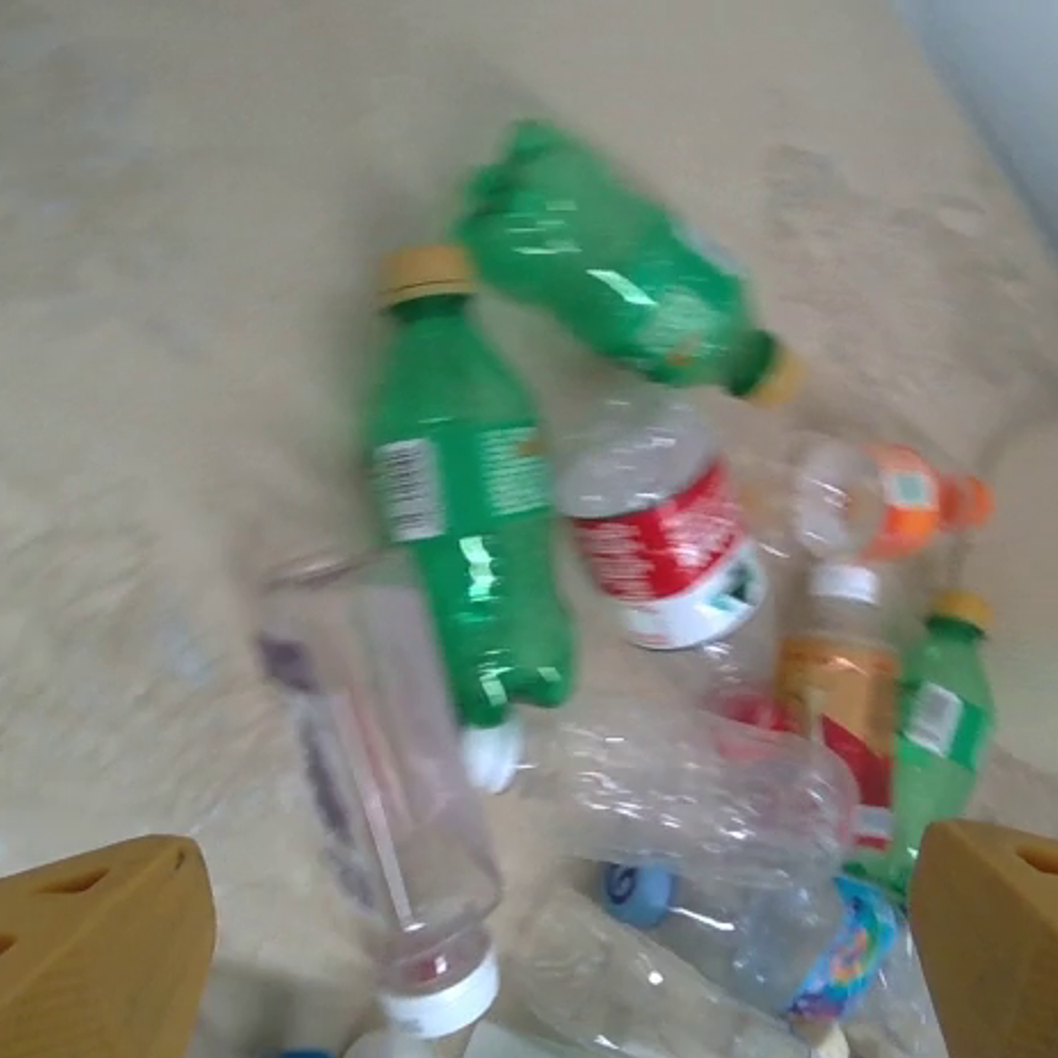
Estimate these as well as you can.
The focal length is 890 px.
Question: Identify the green bottle and give its position relative to the camera as x, y, z in millimeters, using the axes x right, y forward, z up.
Answer: -26, 282, 9

